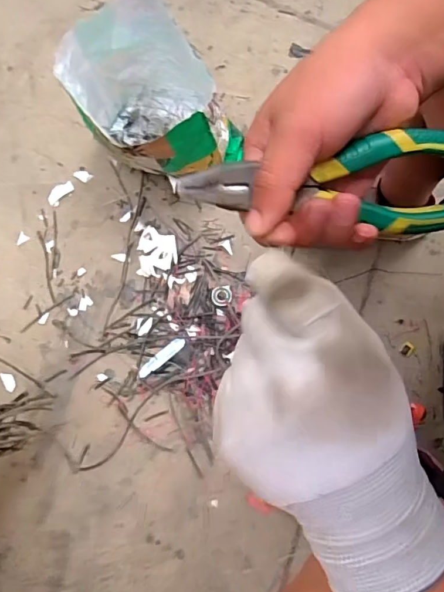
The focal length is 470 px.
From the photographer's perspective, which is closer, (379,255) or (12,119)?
(379,255)

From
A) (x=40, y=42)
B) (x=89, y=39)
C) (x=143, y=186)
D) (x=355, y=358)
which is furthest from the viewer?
(x=40, y=42)

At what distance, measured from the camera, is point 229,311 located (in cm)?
80.9

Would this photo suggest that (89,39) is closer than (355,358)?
No

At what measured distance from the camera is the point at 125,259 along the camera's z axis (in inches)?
33.70

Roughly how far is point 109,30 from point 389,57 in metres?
0.595

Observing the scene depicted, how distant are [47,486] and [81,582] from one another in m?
0.149

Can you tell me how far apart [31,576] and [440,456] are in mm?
652

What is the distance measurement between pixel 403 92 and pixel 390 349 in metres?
0.585

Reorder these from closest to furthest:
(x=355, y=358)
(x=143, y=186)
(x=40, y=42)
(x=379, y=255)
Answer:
(x=355, y=358) → (x=379, y=255) → (x=143, y=186) → (x=40, y=42)

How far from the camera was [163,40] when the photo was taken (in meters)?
0.743

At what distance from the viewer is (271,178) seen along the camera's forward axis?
0.227 metres

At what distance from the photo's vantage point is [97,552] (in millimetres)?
783

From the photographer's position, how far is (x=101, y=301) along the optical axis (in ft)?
2.795

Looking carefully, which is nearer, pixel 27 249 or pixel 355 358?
pixel 355 358

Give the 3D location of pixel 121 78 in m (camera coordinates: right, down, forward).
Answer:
(-0.176, -0.393, 0.821)

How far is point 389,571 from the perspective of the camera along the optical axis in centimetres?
20.5

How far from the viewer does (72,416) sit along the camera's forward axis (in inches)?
32.27

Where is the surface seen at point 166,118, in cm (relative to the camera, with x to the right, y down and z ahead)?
(-9.9, -33.7, 85.8)

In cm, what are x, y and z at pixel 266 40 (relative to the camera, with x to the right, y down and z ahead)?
(9.1, -51.3, 87.5)

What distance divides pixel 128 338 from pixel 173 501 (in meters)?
0.270

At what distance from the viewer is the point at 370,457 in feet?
0.632

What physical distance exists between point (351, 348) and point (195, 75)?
28.63 inches
